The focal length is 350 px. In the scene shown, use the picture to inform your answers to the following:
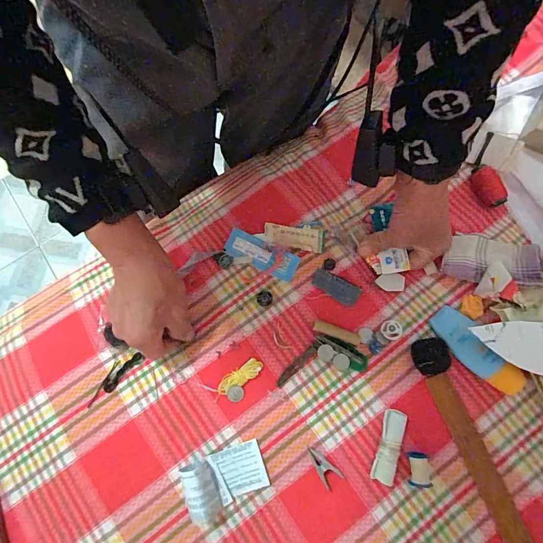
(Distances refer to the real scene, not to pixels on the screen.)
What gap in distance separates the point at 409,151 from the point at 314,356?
235 millimetres

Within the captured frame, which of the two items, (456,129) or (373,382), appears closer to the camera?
(456,129)

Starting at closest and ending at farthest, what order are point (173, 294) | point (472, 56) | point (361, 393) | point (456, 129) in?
point (472, 56) → point (456, 129) → point (173, 294) → point (361, 393)

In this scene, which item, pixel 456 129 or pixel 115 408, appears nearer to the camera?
pixel 456 129

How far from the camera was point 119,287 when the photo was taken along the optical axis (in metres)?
0.343

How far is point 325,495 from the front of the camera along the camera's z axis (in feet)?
1.193

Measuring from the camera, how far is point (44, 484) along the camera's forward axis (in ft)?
1.205

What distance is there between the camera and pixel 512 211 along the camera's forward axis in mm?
447

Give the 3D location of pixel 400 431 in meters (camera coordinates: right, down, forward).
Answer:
(0.138, 0.171, 0.373)

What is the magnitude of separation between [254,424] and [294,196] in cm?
27.8

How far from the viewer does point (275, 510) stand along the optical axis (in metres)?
0.362

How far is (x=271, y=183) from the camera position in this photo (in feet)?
1.511

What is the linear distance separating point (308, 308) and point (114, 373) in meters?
0.234

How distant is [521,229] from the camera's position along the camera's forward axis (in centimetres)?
43.8

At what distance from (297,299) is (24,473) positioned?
34.7 cm

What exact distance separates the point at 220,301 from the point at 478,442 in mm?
326

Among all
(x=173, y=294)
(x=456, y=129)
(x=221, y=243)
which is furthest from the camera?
(x=221, y=243)

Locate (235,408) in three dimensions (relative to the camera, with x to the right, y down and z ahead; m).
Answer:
(-0.039, 0.152, 0.384)

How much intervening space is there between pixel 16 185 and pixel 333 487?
1326 mm

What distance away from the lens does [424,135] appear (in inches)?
11.97

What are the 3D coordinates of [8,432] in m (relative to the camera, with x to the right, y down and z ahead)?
(-0.289, 0.177, 0.382)

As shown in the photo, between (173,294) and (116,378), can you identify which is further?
(116,378)

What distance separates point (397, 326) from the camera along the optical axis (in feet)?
1.349
